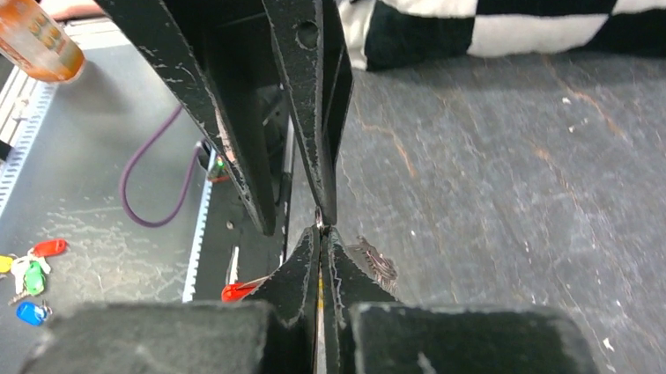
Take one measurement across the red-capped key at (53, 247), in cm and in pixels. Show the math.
Actual size ≈ 5.3 cm
Edge pixels: (31, 251), (66, 245)
Size in the image = √((66 − 31)² + (251 − 245)²) = 36 px
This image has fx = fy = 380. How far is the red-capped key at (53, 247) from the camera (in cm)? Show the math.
Depth = focal length × actual size ÷ size in the image = 380 × 5.3 ÷ 36 = 55.9 cm
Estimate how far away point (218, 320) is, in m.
0.032
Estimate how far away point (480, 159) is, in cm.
50.2
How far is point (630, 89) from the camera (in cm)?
51.0
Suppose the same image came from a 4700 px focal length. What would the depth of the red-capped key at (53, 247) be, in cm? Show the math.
Depth = focal length × actual size ÷ size in the image = 4700 × 5.3 ÷ 36 = 691.9 cm
